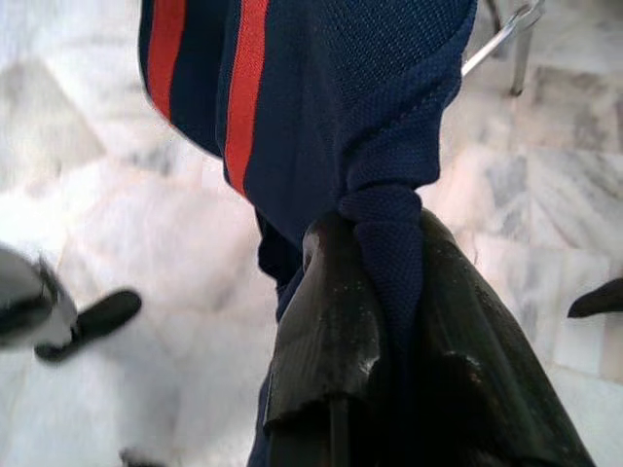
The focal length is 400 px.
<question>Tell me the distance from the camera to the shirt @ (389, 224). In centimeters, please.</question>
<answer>6.5 cm</answer>
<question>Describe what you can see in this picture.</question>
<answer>A black gripper pinches a navy blue cloth with red stripes above a pale, marble-patterned tiled floor, with parts of some grey and black objects at the sides.</answer>
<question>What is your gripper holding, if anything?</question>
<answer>Dark blue cloth with red stripes</answer>
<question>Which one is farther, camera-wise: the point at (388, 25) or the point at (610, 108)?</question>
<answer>The point at (610, 108)</answer>
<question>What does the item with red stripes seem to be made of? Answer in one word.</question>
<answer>Fabric</answer>
